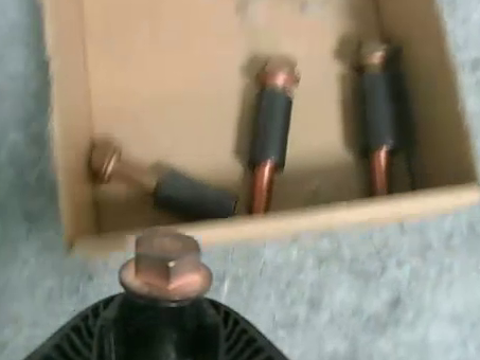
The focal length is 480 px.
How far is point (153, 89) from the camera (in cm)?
24.5
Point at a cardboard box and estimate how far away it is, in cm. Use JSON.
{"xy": [154, 43], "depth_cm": 25.0}
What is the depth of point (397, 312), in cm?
22.2
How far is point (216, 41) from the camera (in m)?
0.249
